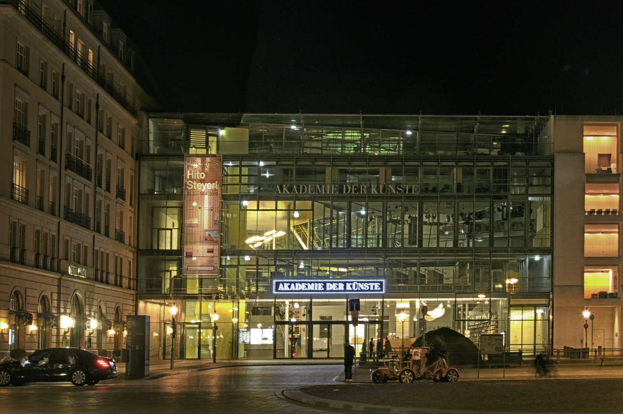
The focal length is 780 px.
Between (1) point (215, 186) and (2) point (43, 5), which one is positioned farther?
(1) point (215, 186)

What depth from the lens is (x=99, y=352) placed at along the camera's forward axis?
5191 cm

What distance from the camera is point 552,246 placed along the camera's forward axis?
6109 cm

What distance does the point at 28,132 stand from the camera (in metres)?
44.6

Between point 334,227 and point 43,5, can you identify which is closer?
point 43,5

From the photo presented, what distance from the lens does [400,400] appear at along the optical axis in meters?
22.0

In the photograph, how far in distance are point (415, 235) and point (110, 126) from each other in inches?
984

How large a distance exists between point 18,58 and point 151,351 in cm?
2738

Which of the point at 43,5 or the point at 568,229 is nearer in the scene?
the point at 43,5

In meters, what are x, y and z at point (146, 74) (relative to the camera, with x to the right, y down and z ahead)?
(-14.63, -11.68, 69.19)

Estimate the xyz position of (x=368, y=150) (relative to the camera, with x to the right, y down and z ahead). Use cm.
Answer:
(452, -452, 6250)

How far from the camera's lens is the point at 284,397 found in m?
23.9

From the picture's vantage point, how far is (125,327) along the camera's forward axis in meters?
60.9

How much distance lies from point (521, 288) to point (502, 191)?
7704mm

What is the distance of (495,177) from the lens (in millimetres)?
61781

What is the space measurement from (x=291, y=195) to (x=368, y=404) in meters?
41.2

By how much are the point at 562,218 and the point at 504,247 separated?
516 centimetres

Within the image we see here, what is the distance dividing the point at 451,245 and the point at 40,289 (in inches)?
1219

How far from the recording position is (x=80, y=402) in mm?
21266

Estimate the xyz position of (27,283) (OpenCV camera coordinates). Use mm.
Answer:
(-15903, 4257, 43781)

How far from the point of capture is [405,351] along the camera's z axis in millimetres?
36125
